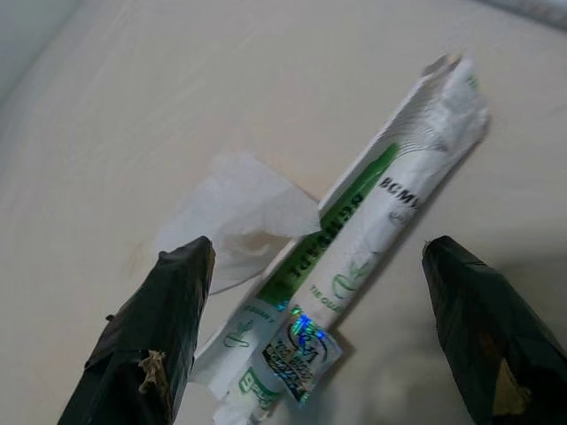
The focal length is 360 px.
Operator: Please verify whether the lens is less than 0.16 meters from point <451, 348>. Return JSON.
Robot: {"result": true}
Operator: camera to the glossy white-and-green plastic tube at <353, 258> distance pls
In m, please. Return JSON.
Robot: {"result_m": 0.110}
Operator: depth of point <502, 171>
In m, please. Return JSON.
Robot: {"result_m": 0.108}
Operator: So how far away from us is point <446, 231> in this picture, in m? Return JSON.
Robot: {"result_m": 0.113}
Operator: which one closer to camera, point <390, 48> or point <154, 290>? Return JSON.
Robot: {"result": "point <154, 290>"}
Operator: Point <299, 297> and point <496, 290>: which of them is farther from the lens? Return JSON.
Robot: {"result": "point <299, 297>"}
